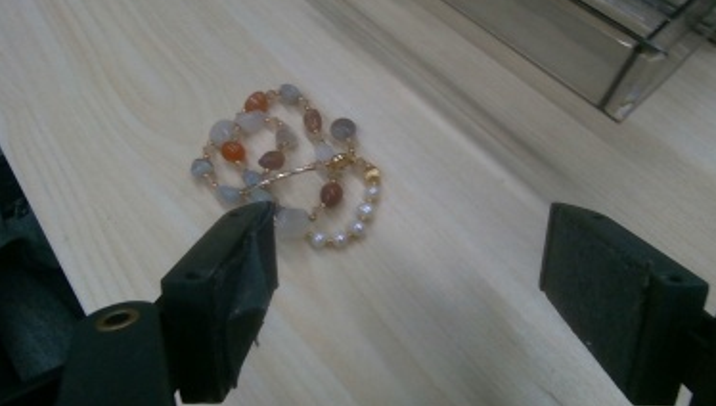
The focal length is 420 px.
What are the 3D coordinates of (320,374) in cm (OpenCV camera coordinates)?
(-1.1, 5.2, 12.6)

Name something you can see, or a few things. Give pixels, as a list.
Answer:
- bracelet (284,167)

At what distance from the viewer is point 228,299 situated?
0.07 meters

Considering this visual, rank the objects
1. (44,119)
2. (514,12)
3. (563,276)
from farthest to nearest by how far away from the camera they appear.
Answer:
(44,119) > (514,12) > (563,276)

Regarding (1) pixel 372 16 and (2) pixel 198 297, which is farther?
(1) pixel 372 16

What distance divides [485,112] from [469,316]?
78 millimetres

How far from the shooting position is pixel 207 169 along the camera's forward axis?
0.16 meters

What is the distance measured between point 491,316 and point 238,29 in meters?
0.16

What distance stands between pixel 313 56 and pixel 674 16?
0.13 meters

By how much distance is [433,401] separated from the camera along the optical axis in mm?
120

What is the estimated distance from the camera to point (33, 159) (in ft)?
0.56

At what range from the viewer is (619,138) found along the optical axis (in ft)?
0.48

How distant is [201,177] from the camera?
15.8 cm

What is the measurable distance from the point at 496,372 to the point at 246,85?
0.14m

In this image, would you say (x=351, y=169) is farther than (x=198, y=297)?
Yes

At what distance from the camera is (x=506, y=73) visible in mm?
164

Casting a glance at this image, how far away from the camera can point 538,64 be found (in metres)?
0.13

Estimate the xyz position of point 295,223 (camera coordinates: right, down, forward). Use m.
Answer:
(-0.021, 0.007, 0.142)
